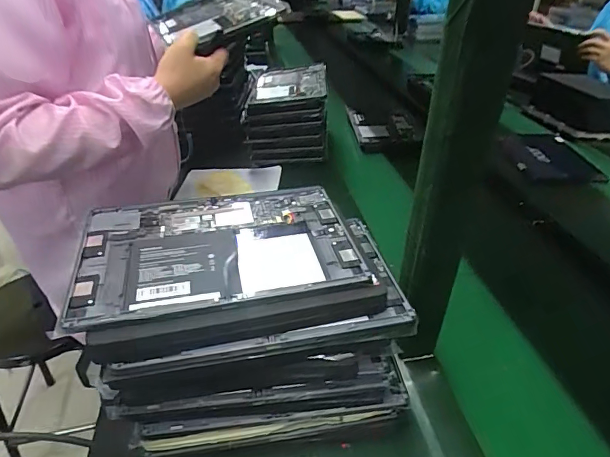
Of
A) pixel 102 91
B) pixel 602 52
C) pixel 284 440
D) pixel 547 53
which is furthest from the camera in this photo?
pixel 547 53

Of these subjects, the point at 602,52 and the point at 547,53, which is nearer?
the point at 602,52

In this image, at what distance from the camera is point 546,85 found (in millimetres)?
1315

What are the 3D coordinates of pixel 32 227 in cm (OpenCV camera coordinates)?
(-44.2, -0.1, 68.5)

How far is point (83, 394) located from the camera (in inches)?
57.92

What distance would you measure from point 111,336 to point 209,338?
7.3 centimetres

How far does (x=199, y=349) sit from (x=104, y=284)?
104mm

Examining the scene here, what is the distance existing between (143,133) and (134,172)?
0.238 meters

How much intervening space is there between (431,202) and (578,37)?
5.181ft

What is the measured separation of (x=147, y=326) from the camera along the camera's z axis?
0.330 meters

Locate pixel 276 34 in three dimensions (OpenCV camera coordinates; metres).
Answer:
(-0.135, -0.910, 1.978)

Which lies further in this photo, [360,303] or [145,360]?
[360,303]

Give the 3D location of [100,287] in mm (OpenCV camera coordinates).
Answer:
(-176, 51, 363)

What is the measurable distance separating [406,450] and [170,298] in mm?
270

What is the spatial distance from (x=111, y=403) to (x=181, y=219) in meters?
0.185

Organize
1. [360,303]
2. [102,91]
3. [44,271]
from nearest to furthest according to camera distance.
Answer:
1. [360,303]
2. [102,91]
3. [44,271]

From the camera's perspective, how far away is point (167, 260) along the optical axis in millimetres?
395

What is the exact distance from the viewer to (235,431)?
0.399 m

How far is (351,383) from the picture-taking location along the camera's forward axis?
0.390m

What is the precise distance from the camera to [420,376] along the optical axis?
490 millimetres

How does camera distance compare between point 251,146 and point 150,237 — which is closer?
point 150,237

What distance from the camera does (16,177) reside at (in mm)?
509

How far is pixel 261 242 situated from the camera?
421mm
